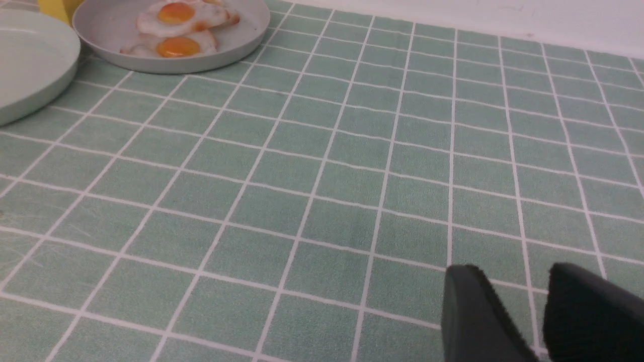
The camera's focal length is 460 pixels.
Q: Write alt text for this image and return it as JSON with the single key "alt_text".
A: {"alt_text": "Green gridded tabletop with a plate of fried eggs at the upper left and dark gripper fingers at the lower right"}
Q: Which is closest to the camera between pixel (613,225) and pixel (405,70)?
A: pixel (613,225)
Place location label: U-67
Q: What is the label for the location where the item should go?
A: The item should go to the location labelled U-67.
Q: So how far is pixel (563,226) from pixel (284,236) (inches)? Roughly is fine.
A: 8
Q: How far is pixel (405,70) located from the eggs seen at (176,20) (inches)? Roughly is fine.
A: 9
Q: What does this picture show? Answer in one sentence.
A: It shows a mostly empty green gridded surface with a plate of fried eggs and part of another dish at the upper left, and dark gripper fingers at the lower right.
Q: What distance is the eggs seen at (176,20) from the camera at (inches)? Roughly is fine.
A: 18
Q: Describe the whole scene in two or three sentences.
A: A green surface with a grid of pale lines fills most of the view. At the upper left, a grey plate holds what look like fried eggs, with part of another pale round dish and a bit of something yellow beside it. Dark gripper fingers reach in from the lower right corner.
